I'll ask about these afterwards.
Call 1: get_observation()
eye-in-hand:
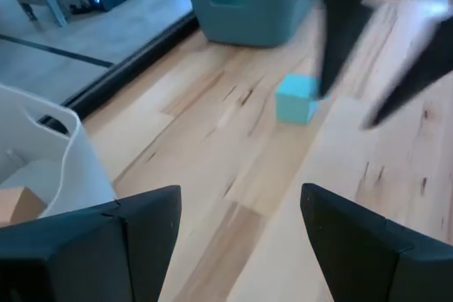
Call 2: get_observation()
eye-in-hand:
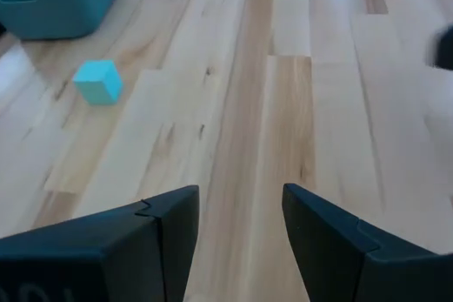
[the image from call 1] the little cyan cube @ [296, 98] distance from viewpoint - 9 inches.
